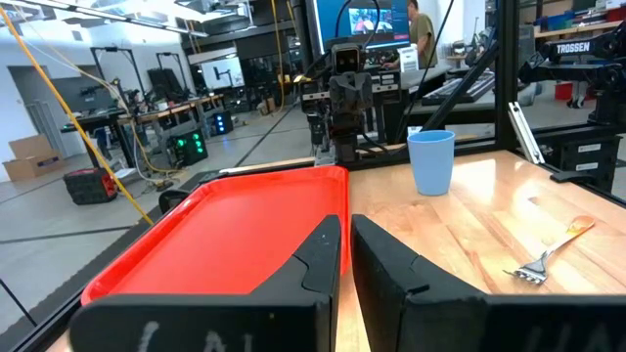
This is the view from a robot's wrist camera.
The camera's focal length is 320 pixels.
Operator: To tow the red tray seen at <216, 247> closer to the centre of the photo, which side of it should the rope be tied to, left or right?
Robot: Right.
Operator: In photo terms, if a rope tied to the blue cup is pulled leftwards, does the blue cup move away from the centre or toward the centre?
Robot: Toward the centre.
